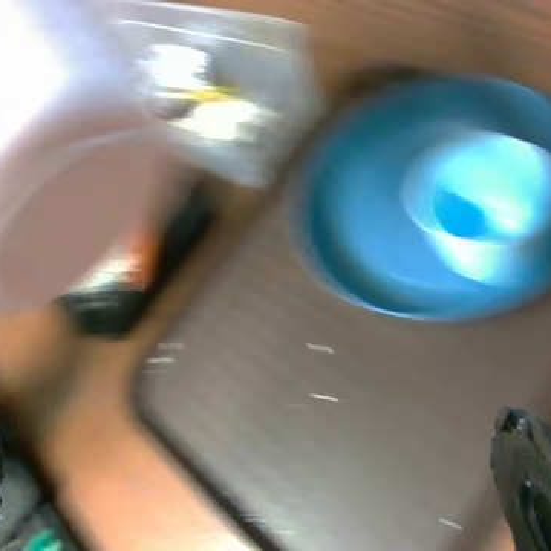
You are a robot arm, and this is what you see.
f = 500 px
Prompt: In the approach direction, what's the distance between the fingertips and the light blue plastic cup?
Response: 251 mm.

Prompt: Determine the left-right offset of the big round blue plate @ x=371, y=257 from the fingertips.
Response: 108 mm to the right.

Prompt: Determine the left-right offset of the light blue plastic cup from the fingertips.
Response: 165 mm to the right.

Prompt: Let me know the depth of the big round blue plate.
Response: 405 mm.

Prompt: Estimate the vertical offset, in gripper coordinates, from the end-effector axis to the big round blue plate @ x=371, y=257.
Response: 85 mm down.

